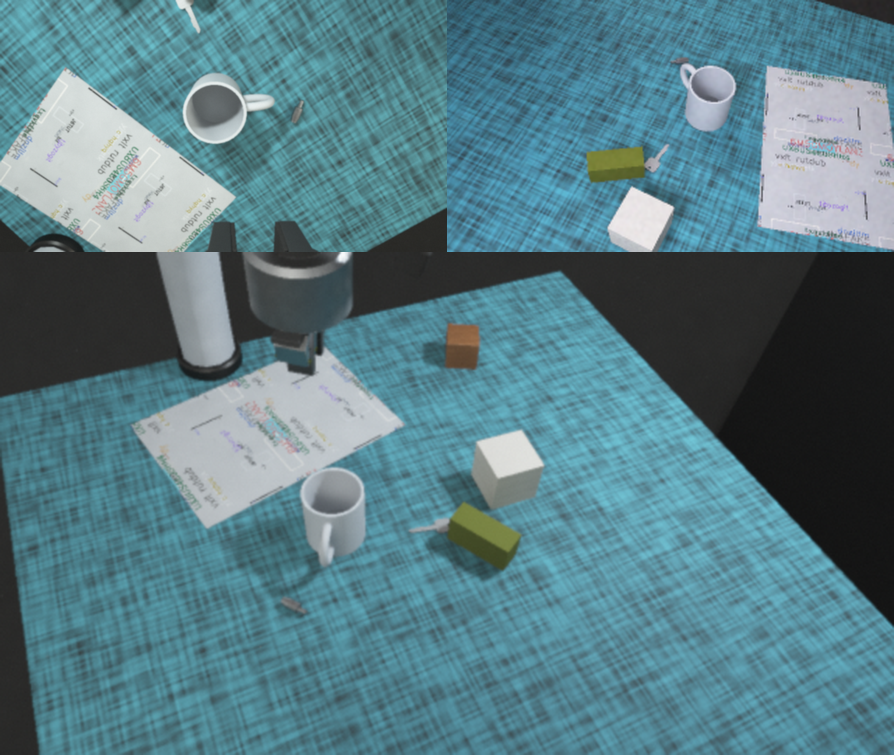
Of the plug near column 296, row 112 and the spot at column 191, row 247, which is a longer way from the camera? spot at column 191, row 247
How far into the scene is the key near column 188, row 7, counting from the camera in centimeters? 36.3
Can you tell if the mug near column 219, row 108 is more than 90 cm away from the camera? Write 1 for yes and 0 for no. 0
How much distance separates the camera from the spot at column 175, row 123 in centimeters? 40.9
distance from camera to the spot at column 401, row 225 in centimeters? 46.0
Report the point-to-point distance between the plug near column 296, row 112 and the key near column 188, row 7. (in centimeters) 19.3
